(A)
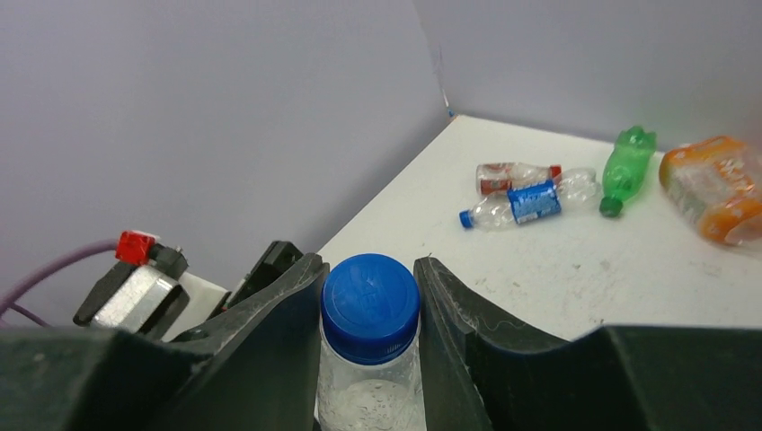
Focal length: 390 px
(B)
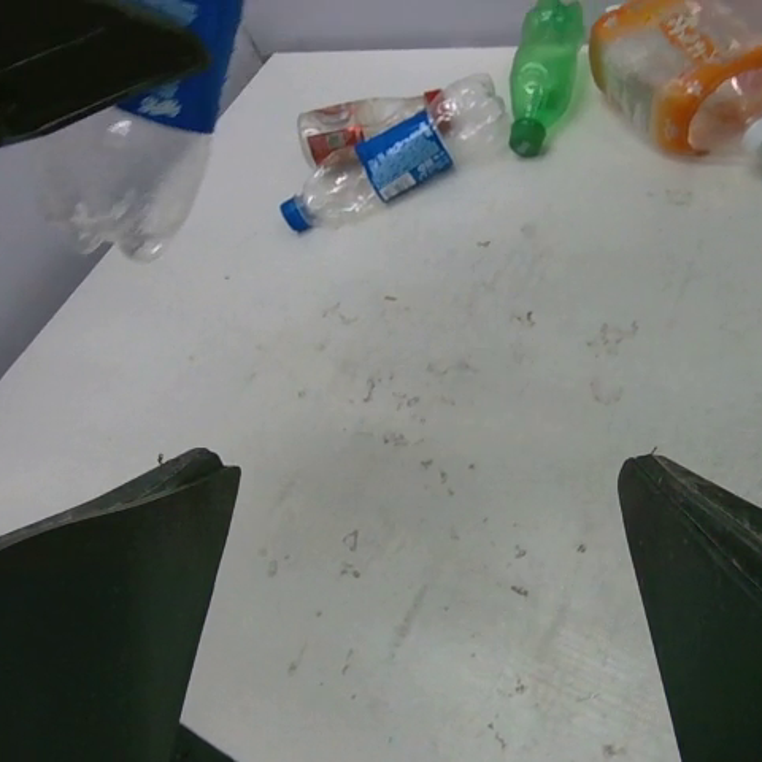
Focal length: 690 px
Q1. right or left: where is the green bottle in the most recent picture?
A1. Right.

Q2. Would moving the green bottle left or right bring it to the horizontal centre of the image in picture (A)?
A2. Left.

